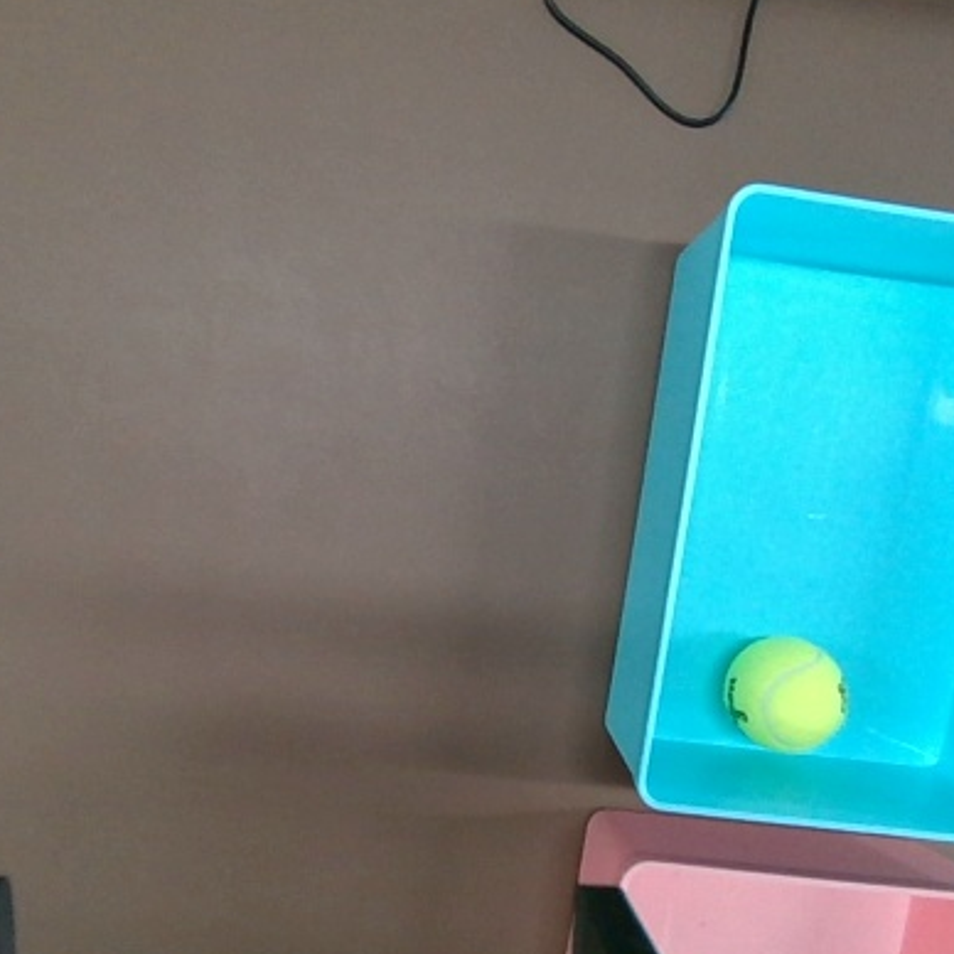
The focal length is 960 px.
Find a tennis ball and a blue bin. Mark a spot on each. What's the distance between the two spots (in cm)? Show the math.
Tennis ball: at (785, 694), depth: about 55.1 cm
Blue bin: at (670, 510), depth: about 51.7 cm
Difference in the image plane: about 13.1 cm
Depth difference = 55.1 - 51.7 = 3.4 cm
Straight-line distance = sqrt(difference in the image plane^2 + depth difference^2) = sqrt(13.1^2 + 3.4^2) = 13.5 cm
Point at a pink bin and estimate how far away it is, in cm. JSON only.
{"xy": [802, 950], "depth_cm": 61.9}
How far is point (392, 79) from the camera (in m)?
0.554
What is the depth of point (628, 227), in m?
0.568
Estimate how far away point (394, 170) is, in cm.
56.0
